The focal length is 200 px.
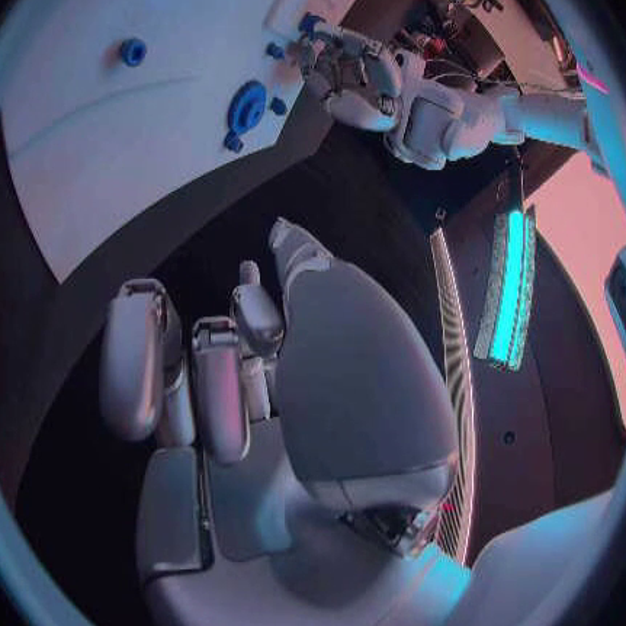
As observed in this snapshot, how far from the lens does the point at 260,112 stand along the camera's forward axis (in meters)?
0.19

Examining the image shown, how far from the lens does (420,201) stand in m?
2.27

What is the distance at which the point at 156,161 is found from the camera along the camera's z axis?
0.13 metres

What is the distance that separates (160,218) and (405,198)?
2812 mm

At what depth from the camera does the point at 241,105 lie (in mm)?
165

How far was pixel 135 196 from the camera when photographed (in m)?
0.13

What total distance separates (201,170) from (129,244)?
0.12m

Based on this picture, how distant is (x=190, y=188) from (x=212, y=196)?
0.251 ft

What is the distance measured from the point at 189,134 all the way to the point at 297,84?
0.21 m

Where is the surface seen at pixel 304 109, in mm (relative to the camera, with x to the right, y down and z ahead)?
(-15, -358, 340)

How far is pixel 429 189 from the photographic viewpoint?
213.7 centimetres

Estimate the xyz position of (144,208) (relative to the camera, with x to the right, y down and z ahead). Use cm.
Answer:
(-17.9, -8.8, 14.9)

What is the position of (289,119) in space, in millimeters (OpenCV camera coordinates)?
(-45, -319, 326)

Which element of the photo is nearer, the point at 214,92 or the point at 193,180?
the point at 214,92

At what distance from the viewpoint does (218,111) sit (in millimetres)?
155

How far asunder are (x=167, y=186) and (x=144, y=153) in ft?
0.20

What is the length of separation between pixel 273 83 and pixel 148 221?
22.3 centimetres

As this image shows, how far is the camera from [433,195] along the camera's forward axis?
7.077 ft

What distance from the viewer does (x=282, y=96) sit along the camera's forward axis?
23.5 centimetres
